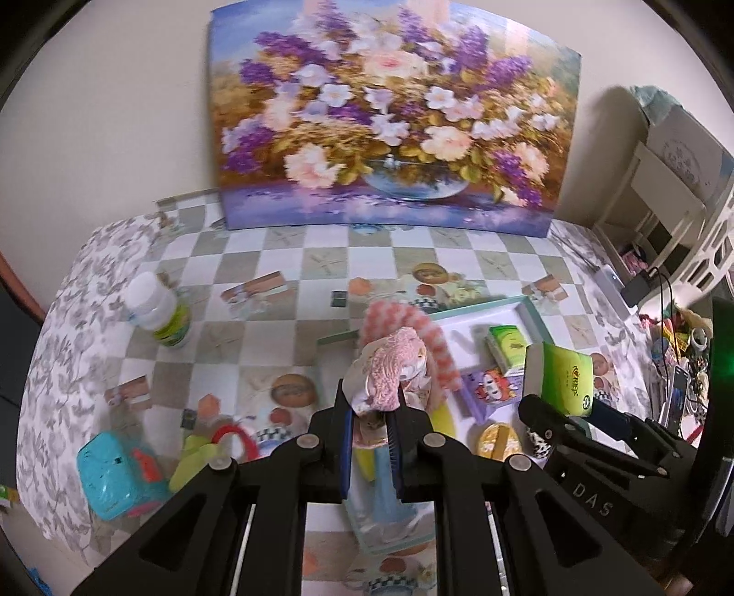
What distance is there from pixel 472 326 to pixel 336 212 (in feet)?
0.877

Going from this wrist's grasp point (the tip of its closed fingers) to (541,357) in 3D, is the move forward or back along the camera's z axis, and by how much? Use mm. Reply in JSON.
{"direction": "forward", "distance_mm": 25}

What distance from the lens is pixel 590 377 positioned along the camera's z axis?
0.157m

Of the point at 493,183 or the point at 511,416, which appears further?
the point at 493,183

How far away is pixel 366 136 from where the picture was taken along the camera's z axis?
0.346 meters

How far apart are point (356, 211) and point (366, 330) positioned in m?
0.220

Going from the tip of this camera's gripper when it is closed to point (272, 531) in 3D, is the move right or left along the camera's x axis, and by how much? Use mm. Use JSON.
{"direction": "left", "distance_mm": 19}

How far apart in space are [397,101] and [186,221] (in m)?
0.428

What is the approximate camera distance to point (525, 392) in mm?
159

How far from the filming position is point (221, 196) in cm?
38.6

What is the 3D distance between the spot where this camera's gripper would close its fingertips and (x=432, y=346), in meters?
0.162

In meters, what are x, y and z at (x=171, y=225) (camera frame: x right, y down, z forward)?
(-0.384, -0.177, 0.438)

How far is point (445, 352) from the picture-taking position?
0.284 meters

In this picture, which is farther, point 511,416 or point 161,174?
point 161,174

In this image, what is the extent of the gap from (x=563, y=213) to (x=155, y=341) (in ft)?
2.762

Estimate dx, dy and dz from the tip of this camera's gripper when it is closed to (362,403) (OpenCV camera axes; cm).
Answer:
(-0.1, -0.1, -2.7)

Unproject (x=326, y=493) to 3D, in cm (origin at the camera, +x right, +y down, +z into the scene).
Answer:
(-1.1, 4.8, 6.4)

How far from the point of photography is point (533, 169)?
0.372m

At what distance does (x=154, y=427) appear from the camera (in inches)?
10.01

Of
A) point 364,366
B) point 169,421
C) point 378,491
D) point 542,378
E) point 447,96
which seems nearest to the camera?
point 364,366

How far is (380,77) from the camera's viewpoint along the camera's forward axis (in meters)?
0.284

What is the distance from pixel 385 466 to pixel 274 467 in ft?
0.555

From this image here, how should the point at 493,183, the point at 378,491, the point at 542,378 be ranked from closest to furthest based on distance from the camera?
the point at 542,378
the point at 378,491
the point at 493,183

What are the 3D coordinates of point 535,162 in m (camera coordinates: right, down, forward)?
(0.288, -0.260, 0.363)

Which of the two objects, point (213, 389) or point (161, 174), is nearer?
point (213, 389)

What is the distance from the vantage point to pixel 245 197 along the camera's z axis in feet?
1.287

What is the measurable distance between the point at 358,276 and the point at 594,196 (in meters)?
0.632
